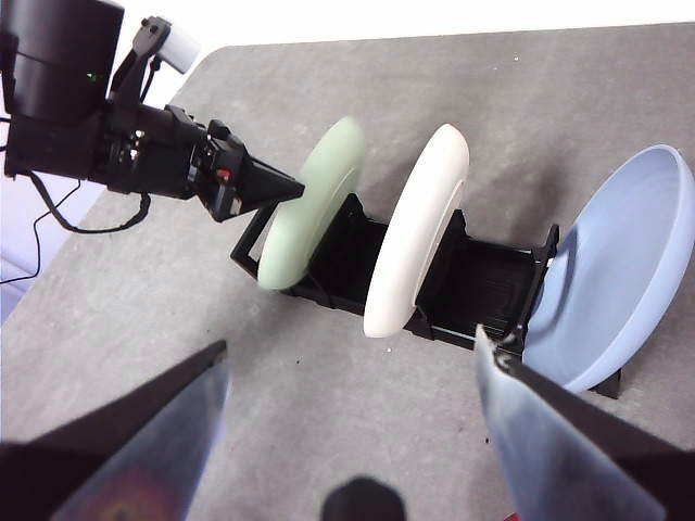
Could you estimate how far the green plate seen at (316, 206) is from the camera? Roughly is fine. 44 centimetres
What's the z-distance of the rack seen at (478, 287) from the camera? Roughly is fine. 49 centimetres
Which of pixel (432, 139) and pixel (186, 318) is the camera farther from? pixel (186, 318)
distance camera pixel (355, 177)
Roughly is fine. 51 centimetres
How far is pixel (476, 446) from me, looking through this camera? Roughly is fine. 42 centimetres
